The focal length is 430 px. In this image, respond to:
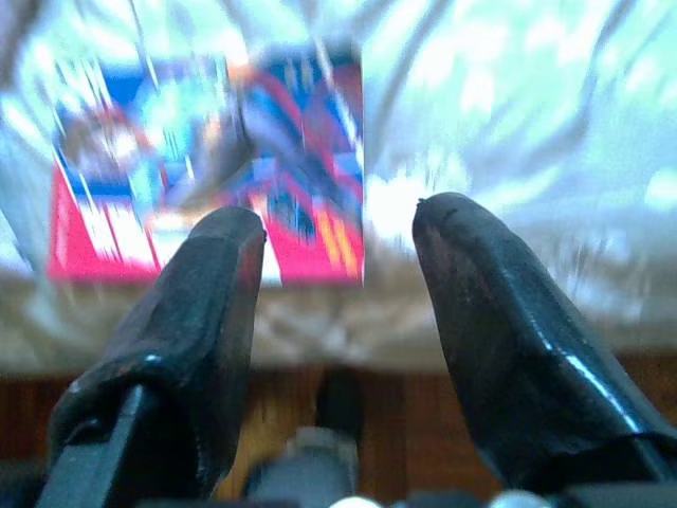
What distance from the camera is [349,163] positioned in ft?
0.879

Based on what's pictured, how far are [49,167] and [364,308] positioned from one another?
24.0cm

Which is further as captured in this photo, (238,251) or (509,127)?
(509,127)

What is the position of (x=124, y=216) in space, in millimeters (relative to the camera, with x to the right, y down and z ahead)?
(-142, -21, 281)

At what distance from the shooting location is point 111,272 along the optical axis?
0.908 feet

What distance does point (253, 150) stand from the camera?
276 millimetres

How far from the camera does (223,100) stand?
28.2 centimetres

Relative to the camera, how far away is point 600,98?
0.921 ft

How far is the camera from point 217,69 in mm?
284

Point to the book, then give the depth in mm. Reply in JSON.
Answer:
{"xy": [207, 158], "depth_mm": 279}

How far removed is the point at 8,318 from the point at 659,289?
0.442 m

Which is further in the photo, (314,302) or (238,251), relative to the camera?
(314,302)

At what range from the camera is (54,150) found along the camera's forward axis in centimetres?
29.0

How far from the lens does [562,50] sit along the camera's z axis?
287mm

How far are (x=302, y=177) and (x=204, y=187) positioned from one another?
0.065 m

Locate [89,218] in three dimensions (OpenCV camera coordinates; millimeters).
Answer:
(-167, -20, 282)

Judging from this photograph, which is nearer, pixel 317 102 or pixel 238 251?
pixel 238 251

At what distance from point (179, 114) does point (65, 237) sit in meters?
0.112
